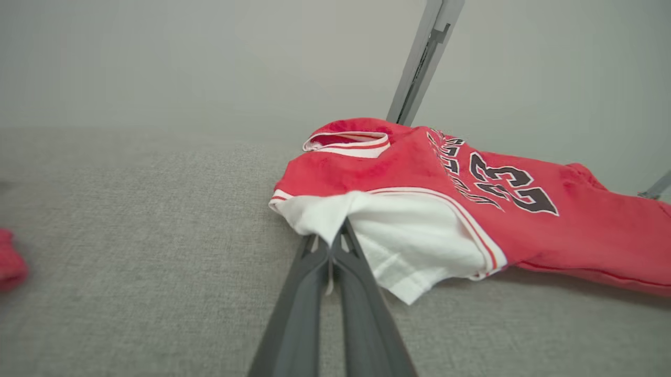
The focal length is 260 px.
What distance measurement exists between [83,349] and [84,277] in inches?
1.56

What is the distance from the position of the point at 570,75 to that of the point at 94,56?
102.5 centimetres

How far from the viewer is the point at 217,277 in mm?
140

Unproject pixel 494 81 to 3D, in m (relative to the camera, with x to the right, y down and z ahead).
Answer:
(0.368, -0.275, 0.578)

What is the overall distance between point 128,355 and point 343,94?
0.559 metres

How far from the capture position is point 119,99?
1.695 ft

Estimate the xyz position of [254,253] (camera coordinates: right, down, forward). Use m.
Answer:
(-0.049, 0.032, 0.157)

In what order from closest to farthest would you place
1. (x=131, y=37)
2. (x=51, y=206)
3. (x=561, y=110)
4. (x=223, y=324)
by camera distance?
(x=223, y=324), (x=51, y=206), (x=131, y=37), (x=561, y=110)

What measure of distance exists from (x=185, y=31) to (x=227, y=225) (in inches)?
18.89

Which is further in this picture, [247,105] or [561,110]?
[561,110]

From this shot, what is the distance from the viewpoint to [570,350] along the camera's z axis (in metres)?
0.146

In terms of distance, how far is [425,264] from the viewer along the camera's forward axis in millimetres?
144

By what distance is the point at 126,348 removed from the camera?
0.348 feet

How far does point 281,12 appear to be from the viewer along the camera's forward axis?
0.456 metres

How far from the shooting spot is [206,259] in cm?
14.7

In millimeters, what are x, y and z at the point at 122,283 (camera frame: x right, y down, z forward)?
(-108, 42, 127)

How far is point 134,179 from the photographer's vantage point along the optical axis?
19.1 cm

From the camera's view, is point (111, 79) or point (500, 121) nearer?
point (111, 79)

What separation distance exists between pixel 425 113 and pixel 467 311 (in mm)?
557

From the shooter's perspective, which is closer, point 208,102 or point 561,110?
point 208,102

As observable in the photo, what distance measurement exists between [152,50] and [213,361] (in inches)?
23.00

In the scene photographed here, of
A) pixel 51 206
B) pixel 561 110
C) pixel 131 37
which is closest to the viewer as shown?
pixel 51 206

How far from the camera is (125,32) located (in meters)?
0.444
